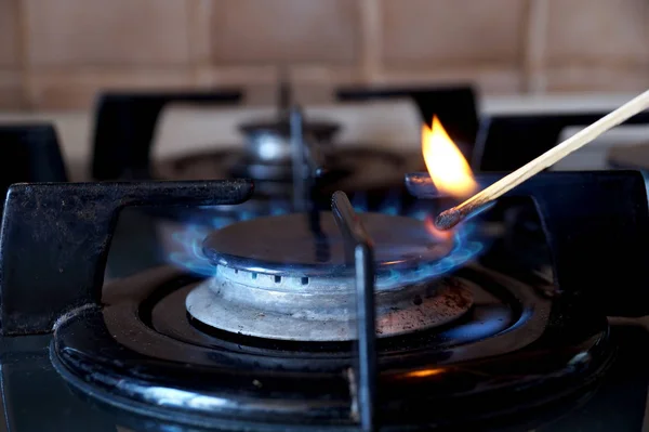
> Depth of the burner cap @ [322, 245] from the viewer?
Roughly 33.6 centimeters
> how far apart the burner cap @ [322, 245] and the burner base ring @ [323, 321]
Roughly 3.2 centimeters
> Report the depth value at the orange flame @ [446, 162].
Roughly 34.1 centimeters
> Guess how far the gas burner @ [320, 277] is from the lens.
Roughly 30.9 centimeters
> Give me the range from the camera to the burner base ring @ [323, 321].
Roughly 31.0 centimeters
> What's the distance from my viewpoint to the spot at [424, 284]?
Roughly 32.3 centimeters
